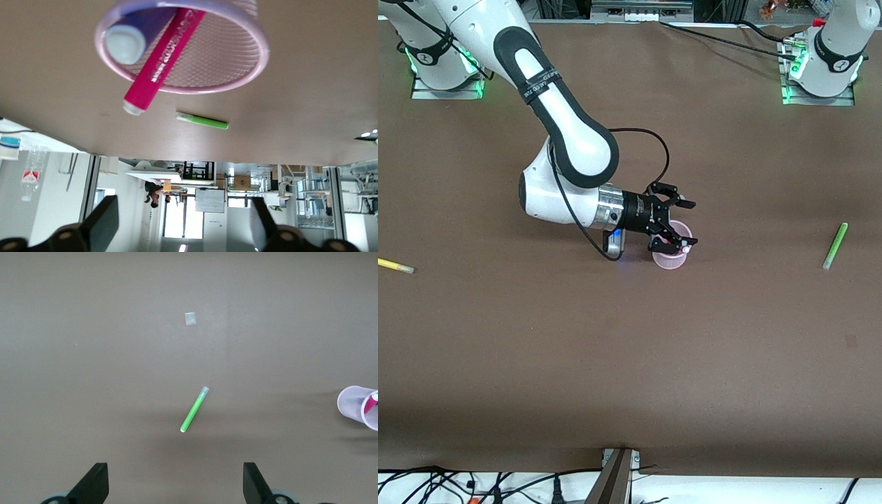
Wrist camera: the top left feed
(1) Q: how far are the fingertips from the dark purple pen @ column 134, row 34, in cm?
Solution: I'd put it at 11.1 cm.
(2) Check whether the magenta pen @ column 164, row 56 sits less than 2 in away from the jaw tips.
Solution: No
